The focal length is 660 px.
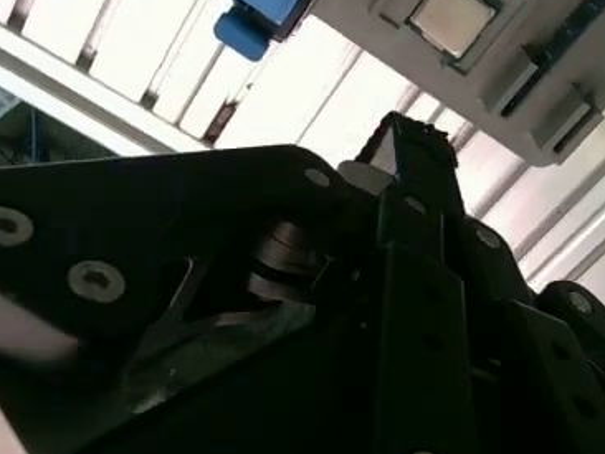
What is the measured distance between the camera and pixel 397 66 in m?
0.345

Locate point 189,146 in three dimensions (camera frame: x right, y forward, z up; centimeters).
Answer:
(-6.6, 39.5, 4.8)

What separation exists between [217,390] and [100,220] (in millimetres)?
27

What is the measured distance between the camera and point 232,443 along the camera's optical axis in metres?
0.068

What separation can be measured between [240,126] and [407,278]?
301mm

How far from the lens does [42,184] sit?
3.41 inches

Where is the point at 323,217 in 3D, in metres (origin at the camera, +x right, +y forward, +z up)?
(0.004, 0.108, 0.002)

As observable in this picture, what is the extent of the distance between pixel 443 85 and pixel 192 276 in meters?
0.277

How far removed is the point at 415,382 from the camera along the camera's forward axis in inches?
3.01

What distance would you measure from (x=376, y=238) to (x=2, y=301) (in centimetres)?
5.8

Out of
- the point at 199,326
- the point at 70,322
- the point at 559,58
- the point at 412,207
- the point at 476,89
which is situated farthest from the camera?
the point at 476,89

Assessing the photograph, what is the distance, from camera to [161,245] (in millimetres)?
86

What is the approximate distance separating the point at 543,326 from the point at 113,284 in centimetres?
6.2

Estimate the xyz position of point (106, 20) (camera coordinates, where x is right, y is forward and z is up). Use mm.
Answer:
(-106, 363, 113)

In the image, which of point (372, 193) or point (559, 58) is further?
point (559, 58)

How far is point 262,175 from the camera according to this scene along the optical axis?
0.107 meters

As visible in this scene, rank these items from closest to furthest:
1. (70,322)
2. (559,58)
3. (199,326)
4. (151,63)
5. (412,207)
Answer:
1. (70,322)
2. (199,326)
3. (412,207)
4. (559,58)
5. (151,63)

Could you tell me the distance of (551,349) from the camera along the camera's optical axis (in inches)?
3.65

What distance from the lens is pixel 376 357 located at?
79 mm

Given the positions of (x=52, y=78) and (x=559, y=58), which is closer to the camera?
(x=559, y=58)

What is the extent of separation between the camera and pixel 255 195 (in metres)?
0.102

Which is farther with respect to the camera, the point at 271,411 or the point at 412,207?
the point at 412,207

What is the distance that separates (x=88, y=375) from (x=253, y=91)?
31.2 cm
